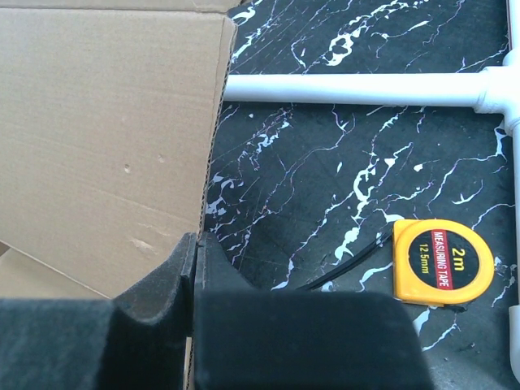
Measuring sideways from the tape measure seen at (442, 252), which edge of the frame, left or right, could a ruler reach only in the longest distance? Left.
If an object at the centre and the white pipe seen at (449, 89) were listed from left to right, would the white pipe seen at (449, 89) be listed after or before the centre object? After.
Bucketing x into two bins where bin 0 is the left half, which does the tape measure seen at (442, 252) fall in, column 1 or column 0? Column 1.
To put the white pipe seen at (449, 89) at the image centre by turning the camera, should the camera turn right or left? Right.
